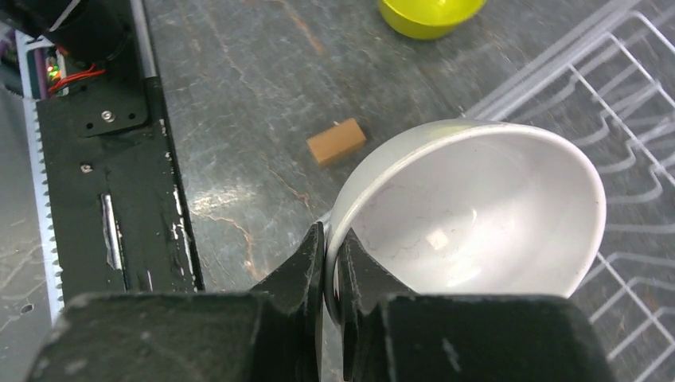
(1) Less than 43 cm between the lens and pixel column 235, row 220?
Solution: yep
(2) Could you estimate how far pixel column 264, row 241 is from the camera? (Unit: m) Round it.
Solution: about 0.32 m
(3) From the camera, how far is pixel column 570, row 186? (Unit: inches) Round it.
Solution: about 5 in
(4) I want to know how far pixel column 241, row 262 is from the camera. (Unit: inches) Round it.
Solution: about 13 in
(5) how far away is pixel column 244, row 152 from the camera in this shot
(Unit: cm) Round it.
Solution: about 34 cm
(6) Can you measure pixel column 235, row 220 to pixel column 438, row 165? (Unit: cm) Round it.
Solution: about 23 cm
